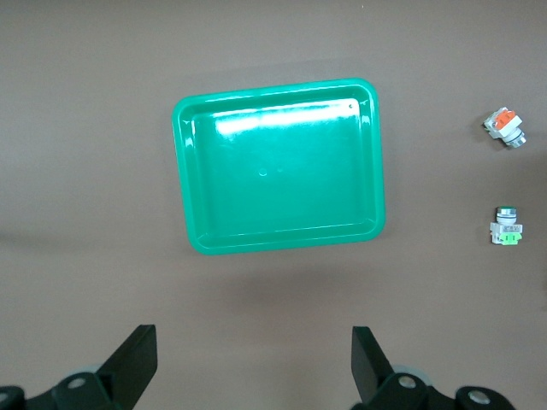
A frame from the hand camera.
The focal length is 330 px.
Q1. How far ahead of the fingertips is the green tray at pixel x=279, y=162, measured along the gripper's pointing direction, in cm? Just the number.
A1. 41.5

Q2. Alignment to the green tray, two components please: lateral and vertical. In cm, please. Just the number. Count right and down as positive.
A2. [1.6, -10.5]

